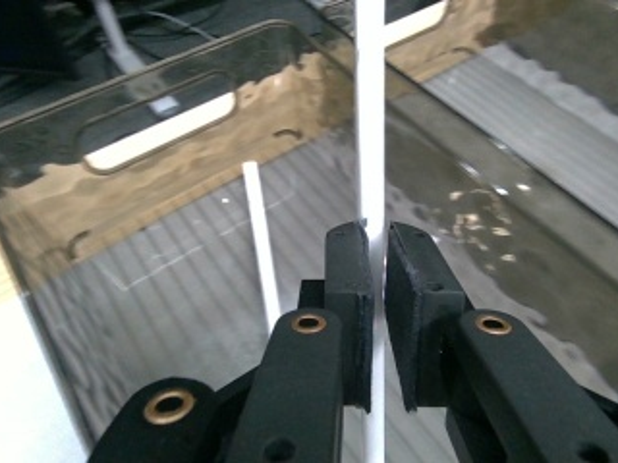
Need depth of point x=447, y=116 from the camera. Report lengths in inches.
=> 7.2 inches
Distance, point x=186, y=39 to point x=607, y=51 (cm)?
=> 148.8 centimeters
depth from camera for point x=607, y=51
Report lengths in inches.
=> 10.1 inches
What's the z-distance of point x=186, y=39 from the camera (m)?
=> 1.491 meters
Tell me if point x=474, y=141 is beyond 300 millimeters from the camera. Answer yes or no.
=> no
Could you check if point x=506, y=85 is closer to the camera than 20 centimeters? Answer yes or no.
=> no
